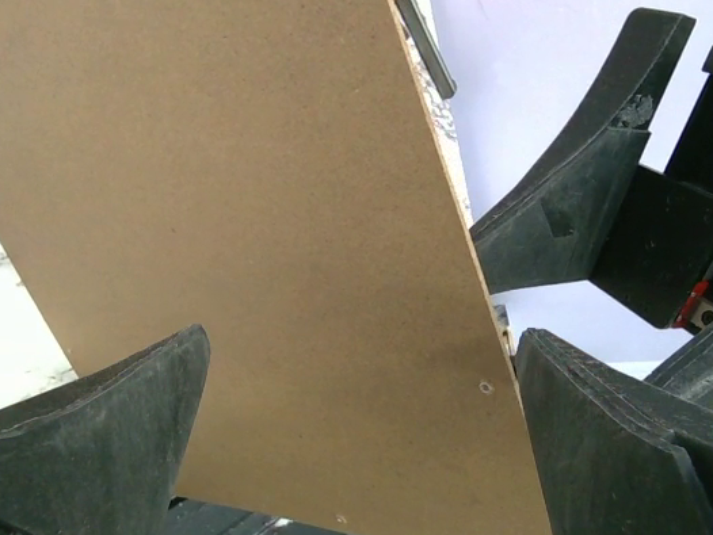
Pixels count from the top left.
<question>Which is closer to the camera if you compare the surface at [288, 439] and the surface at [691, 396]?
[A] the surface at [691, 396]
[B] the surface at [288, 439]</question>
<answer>A</answer>
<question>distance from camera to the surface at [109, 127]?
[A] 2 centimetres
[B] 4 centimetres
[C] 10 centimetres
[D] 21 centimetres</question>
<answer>D</answer>
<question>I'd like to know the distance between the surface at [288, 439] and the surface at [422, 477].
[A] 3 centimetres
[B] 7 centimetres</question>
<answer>B</answer>
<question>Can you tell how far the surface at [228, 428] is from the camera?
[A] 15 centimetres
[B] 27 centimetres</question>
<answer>B</answer>
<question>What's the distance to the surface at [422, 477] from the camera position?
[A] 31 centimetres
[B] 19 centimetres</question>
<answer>B</answer>
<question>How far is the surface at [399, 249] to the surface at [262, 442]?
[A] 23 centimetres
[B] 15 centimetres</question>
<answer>B</answer>
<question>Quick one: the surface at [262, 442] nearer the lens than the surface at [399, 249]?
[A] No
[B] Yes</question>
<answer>A</answer>
